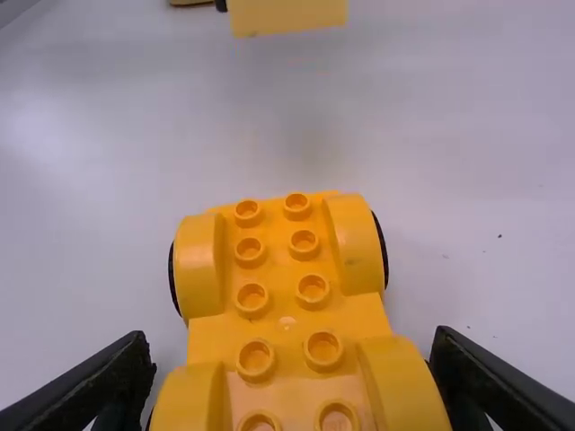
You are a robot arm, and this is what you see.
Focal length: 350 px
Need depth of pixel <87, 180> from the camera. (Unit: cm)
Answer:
17.2
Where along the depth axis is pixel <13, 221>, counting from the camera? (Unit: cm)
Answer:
15.7
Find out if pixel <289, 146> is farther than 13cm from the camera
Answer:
Yes.
